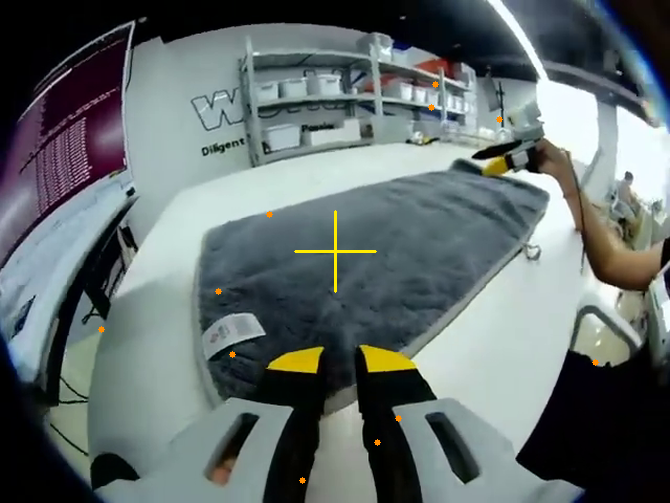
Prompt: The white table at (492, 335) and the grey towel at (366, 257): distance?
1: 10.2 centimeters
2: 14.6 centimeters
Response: 2

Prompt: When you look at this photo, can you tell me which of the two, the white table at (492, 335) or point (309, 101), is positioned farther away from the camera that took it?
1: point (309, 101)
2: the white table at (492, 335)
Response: 1

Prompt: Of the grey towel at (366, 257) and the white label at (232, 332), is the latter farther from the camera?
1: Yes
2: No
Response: 2

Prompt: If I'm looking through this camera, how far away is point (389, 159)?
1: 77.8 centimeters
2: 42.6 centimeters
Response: 1

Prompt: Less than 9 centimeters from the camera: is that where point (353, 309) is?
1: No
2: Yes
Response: 1

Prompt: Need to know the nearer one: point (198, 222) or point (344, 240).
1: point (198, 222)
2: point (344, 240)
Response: 2

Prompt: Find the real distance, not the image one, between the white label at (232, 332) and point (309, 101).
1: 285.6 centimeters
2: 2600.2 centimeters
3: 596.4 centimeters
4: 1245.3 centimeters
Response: 1

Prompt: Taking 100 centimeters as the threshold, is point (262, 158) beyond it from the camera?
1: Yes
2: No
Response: 1

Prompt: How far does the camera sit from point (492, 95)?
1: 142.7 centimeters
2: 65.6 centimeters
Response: 1

